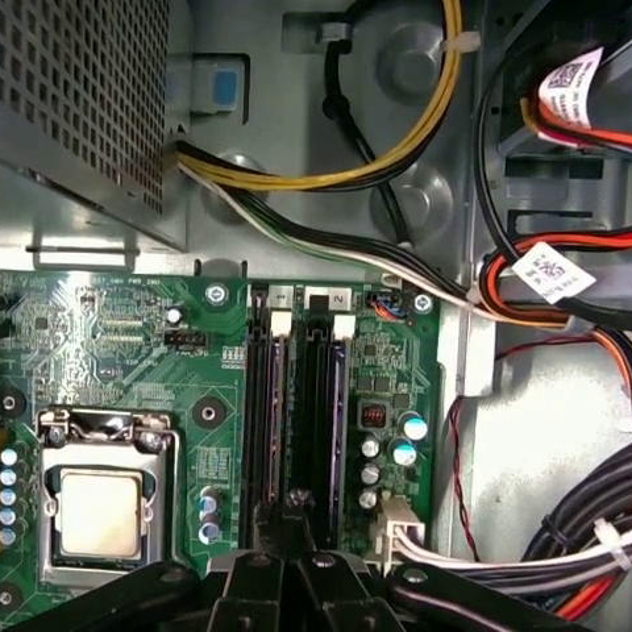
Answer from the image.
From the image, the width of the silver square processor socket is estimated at 1.2 inches.
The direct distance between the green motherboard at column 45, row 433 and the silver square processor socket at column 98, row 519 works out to 1.4 inches.
